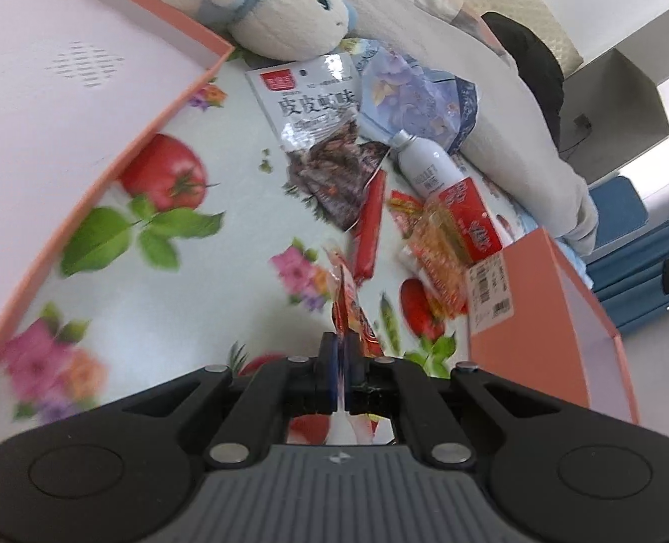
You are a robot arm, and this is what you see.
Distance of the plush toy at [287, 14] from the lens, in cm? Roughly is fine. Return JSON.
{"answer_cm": 29}
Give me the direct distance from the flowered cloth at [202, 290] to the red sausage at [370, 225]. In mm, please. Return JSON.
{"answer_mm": 166}
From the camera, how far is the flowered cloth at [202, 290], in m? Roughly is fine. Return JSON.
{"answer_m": 0.21}
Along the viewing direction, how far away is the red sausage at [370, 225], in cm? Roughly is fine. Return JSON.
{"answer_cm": 32}
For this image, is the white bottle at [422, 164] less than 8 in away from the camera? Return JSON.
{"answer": false}
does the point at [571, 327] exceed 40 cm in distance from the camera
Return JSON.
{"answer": false}
